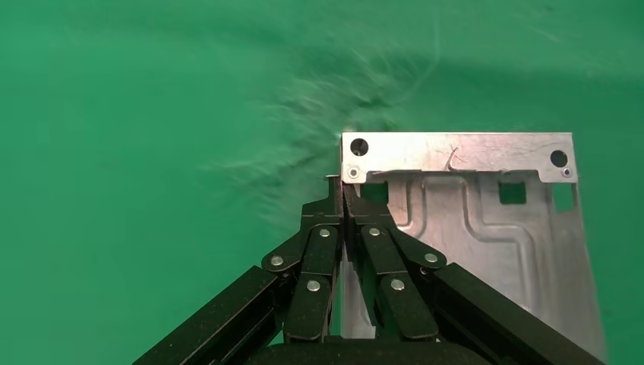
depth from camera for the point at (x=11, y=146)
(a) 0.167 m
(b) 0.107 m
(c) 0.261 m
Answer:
a
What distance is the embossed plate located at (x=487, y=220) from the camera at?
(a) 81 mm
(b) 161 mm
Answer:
b
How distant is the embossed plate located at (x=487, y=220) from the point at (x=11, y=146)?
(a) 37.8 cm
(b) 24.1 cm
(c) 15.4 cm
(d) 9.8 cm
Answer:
b
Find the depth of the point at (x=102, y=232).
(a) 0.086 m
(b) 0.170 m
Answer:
b
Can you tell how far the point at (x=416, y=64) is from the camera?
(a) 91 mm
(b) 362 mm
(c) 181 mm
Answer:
c
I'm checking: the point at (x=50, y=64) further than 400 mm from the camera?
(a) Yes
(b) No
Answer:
b
